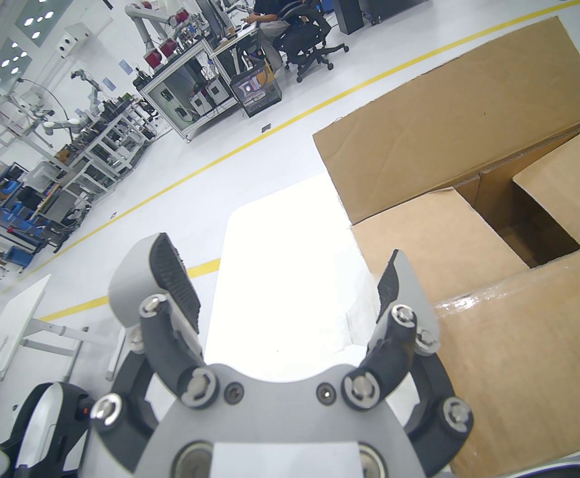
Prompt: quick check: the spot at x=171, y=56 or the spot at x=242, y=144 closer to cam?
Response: spot at x=242, y=144

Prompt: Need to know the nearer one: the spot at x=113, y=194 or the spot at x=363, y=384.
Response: spot at x=363, y=384

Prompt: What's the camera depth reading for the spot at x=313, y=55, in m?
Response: 2.45

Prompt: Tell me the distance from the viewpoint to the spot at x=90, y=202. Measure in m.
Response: 4.11

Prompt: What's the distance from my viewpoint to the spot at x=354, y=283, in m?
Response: 0.39

